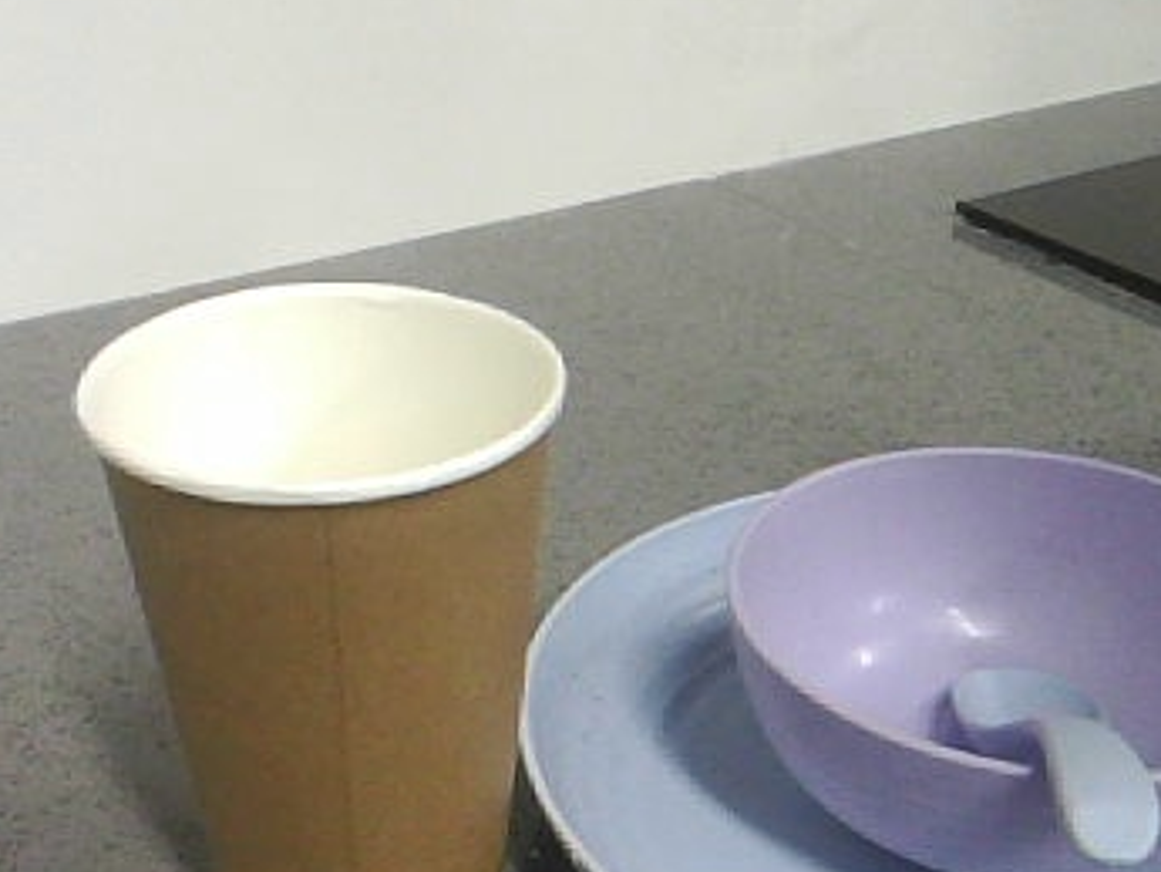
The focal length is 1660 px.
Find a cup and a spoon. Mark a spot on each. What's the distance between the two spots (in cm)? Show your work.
Cup: pixel (324, 449), depth: about 34.8 cm
Spoon: pixel (1095, 769), depth: about 31.9 cm
Gap across the image: about 16.4 cm
Depth gap = 34.8 - 31.9 = 2.9 cm
Distance = sqrt(gap across the image^2 + depth gap^2) = sqrt(16.4^2 + 2.9^2) = 16.7 cm
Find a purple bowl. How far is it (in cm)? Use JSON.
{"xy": [893, 574], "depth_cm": 43.0}
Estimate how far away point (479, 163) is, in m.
0.741
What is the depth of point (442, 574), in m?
0.291
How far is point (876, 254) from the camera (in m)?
0.720
